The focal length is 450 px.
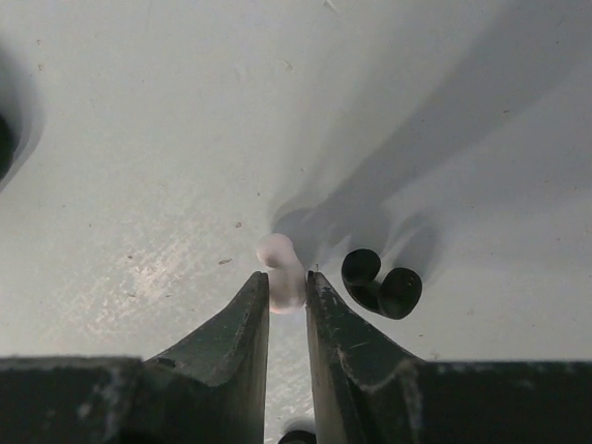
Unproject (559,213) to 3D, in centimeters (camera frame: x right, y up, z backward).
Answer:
(7.7, 0.2, -13.0)

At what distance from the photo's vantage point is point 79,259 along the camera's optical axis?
0.189 meters

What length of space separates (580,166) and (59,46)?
16.6 centimetres

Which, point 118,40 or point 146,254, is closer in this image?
point 118,40

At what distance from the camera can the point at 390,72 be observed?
4.95 inches

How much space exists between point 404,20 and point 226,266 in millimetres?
103

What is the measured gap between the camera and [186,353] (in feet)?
0.260

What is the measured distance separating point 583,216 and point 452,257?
1.50 inches

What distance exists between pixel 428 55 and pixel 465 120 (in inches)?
0.82

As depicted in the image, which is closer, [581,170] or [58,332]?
[581,170]

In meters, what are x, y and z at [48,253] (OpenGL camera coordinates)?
(-0.109, -0.014, -0.192)

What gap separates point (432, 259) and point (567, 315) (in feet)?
0.152

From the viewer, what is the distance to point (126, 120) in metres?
0.154

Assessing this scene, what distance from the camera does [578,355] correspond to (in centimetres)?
14.8

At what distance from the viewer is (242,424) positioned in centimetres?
6.4

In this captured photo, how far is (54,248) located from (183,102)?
96mm

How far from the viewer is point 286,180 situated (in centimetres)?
14.8

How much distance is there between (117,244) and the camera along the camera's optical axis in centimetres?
18.0

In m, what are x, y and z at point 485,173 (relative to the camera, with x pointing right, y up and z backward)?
(0.055, 0.014, -0.131)

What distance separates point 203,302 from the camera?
181 mm

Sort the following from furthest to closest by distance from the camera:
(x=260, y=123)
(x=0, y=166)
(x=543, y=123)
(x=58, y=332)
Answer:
(x=58, y=332), (x=0, y=166), (x=260, y=123), (x=543, y=123)

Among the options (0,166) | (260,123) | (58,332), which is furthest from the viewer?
(58,332)

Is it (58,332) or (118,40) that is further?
(58,332)
